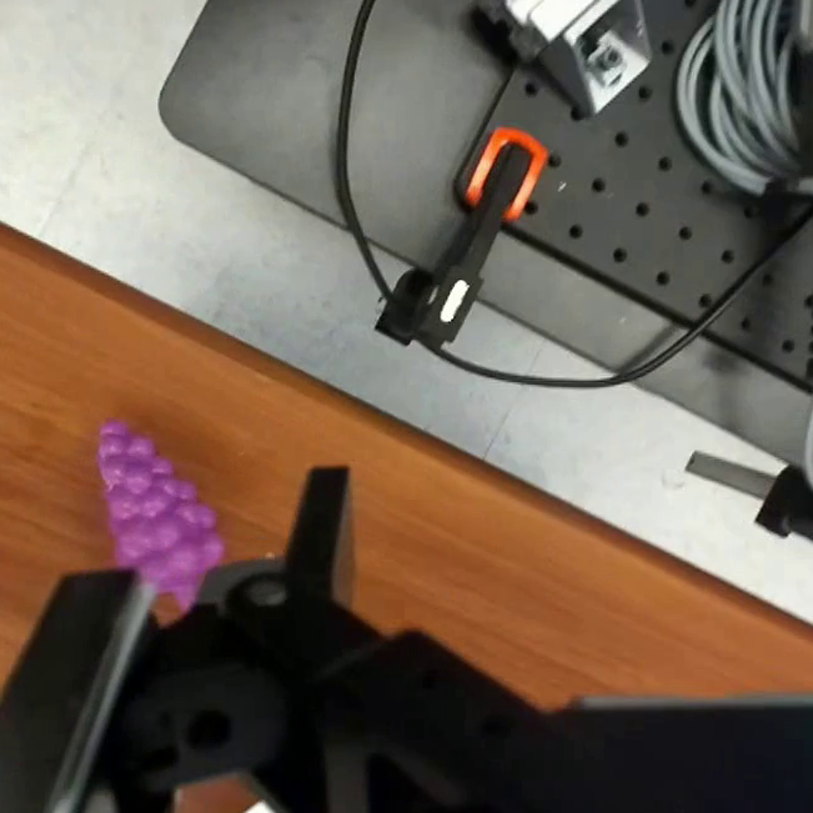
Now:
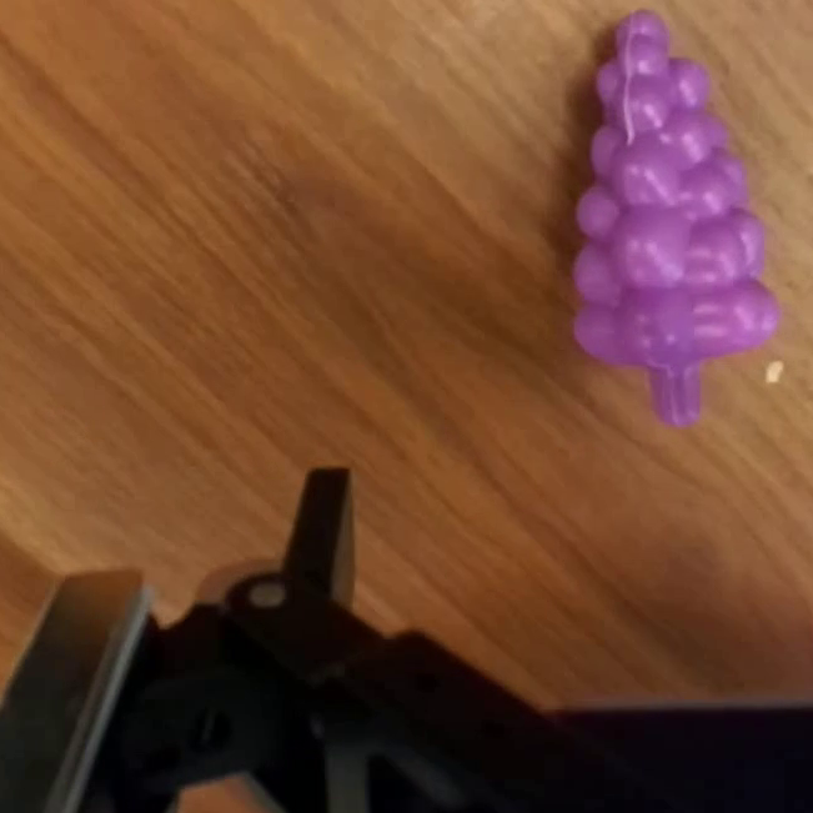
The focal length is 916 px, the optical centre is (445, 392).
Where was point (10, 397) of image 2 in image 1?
out of view
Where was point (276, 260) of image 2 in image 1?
out of view
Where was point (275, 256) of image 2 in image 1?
out of view
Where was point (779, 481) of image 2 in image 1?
hidden
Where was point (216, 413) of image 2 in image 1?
out of view
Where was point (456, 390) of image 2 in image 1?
hidden
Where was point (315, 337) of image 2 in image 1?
[8, 627]
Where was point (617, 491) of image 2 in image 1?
hidden
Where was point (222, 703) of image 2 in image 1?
on the gripper
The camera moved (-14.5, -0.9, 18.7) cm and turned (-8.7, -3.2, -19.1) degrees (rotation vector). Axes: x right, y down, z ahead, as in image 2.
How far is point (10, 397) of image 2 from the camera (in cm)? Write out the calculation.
Match in image 1: out of view, so can't triangulate
Estimated depth ≈ 21.9 cm
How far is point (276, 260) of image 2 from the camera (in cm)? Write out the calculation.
Match in image 1: out of view, so can't triangulate
Estimated depth ≈ 21.1 cm
